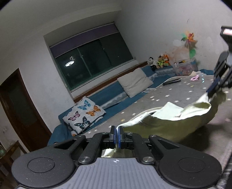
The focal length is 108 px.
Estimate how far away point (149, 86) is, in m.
2.108
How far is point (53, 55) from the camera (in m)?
2.346
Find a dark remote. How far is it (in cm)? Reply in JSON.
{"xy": [171, 81], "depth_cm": 78.9}
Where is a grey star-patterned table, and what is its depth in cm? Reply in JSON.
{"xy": [181, 93], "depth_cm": 57.6}
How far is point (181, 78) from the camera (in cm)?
79.4
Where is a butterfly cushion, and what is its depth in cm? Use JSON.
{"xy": [85, 114], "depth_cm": 171.2}
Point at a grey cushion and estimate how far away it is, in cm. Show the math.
Pixel: (134, 81)
Endpoints: (129, 72), (142, 91)
Span in pixels = sqrt((142 - 129)^2 + (91 - 72)^2) = 23 px
True span ≈ 46.5 cm
Depth = focal length * true span / span in pixels = 108 * 46.5 / 23 = 218.3 cm
